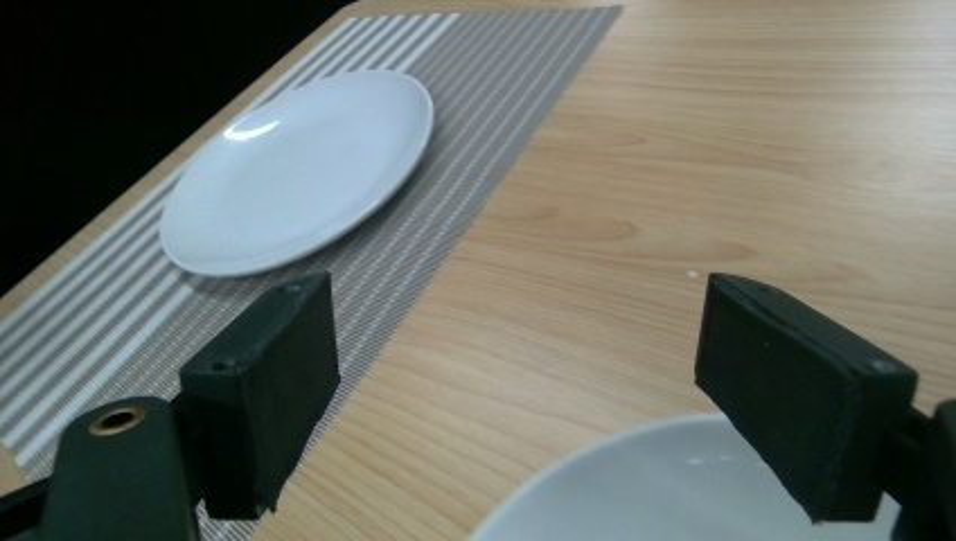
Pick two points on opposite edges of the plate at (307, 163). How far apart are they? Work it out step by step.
Physical size: about 19.6 cm
Opposite edges: (163, 244), (432, 102)
Apparent size = sqrt((432 - 163)^2 + (244 - 102)^2) = 304 px
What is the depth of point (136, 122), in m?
0.61
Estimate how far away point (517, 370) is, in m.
0.20
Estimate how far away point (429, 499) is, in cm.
18.1
